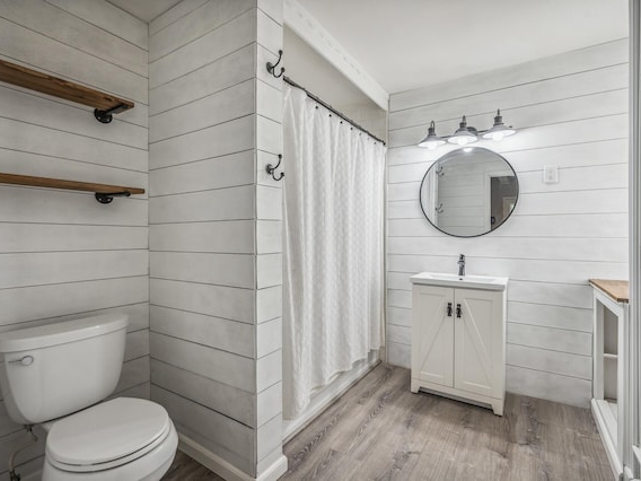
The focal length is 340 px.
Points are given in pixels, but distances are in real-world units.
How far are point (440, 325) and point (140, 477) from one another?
74.1 inches

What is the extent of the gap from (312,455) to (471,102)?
2672 millimetres

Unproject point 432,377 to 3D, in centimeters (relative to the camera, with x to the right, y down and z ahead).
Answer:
(80, 97, 240)

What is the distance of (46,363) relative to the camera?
142 cm

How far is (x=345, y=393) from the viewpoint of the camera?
2.50m

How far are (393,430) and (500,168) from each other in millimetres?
1980

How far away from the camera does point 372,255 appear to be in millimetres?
2849

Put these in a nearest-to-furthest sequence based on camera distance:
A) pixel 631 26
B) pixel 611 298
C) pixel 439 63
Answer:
1. pixel 631 26
2. pixel 611 298
3. pixel 439 63

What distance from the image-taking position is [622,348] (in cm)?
152

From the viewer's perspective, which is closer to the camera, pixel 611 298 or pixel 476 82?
pixel 611 298

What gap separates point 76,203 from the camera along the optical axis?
1730mm

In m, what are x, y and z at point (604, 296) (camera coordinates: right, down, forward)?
(1.58, 0.31, 1.84)

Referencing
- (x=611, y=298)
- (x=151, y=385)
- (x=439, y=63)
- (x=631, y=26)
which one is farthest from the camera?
(x=439, y=63)

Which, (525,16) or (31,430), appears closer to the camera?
(31,430)

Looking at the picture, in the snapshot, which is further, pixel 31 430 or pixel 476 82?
pixel 476 82

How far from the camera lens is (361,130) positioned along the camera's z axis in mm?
2601

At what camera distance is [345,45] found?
2267mm

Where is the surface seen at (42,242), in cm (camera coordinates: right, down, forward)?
(-129, 1, 162)

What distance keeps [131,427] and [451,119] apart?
283cm

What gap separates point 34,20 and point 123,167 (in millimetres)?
714

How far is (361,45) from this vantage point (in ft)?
7.41

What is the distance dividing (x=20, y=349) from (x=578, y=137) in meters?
3.25

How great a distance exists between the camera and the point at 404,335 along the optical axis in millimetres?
2955
